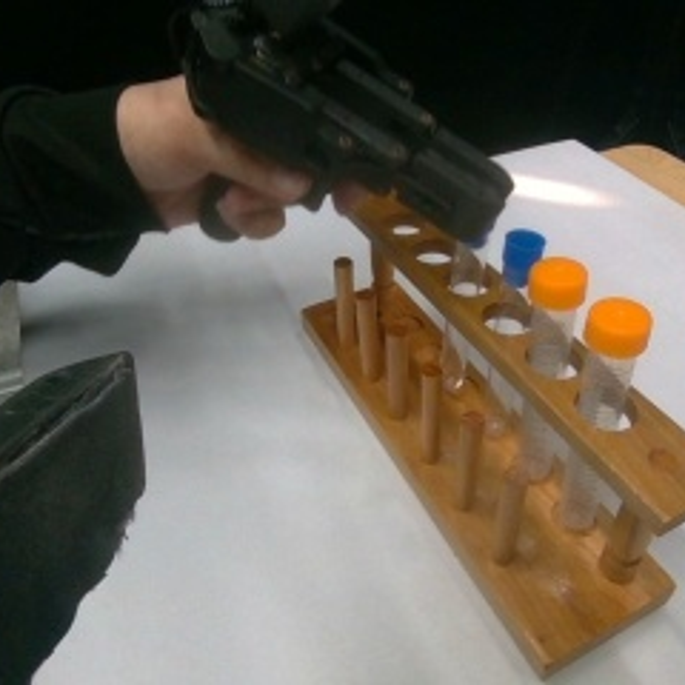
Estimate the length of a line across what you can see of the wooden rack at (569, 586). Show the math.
Real size ≈ 24.4 cm
Opposite edges: (324, 303), (665, 598)
Size in the image = sqrt((665 - 324)^2 + (598 - 303)^2) = 451 px
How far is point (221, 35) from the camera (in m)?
0.226
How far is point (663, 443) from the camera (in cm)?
21.6
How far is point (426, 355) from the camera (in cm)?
36.0
